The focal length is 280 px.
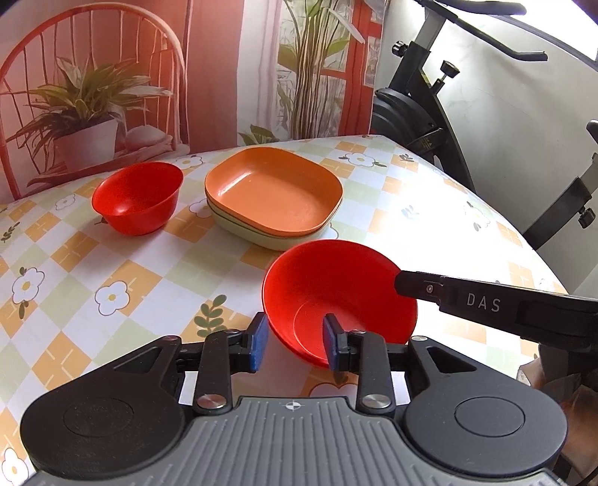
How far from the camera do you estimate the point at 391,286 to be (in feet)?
0.684

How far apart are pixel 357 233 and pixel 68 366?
0.352m

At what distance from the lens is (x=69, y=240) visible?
0.928 feet

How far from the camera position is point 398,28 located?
0.815 m

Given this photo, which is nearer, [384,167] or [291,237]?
[291,237]

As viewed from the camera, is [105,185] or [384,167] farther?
[384,167]

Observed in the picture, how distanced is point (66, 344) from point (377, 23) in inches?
35.31

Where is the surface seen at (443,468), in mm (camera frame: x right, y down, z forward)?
(29, 42, 36)

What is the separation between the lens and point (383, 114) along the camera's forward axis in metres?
0.794

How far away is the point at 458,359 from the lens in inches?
2.94

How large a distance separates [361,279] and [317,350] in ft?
0.220

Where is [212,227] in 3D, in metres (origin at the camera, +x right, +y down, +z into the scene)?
(-0.097, -0.031, 0.325)

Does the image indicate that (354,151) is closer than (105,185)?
No

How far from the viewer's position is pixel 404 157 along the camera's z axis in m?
0.532

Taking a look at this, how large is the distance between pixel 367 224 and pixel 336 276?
0.500 feet

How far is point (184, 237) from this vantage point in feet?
1.009

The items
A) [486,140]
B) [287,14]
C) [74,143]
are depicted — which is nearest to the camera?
[74,143]

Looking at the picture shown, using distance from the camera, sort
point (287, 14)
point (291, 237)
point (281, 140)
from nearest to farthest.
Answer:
point (291, 237)
point (287, 14)
point (281, 140)

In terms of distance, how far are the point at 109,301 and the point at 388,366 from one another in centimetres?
26.6

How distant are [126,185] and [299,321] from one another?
0.953 feet

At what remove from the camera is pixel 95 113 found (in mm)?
391

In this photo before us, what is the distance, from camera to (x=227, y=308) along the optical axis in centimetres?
24.9

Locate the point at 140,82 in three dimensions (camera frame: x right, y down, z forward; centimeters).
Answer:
(-29.3, -32.9, 40.4)
